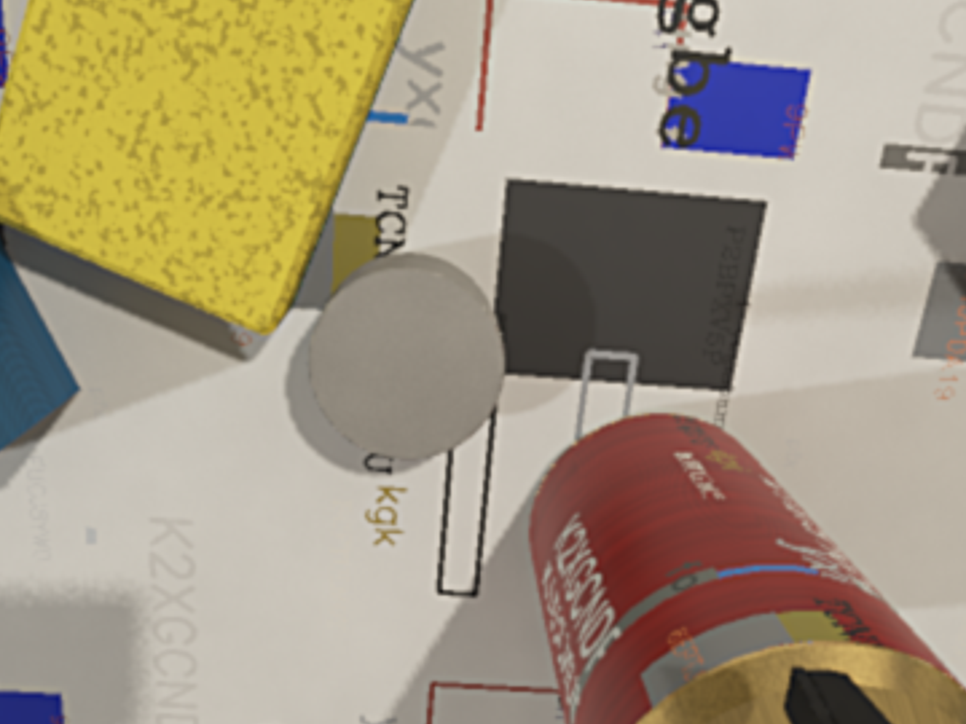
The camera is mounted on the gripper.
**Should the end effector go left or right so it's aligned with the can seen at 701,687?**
Right

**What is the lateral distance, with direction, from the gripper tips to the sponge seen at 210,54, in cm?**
Left: 3.9 cm

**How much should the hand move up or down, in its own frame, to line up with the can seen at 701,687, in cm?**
Down: 1.3 cm

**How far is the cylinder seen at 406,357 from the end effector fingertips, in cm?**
~11.0 cm

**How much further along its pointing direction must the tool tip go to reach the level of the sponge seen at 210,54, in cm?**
~11.4 cm

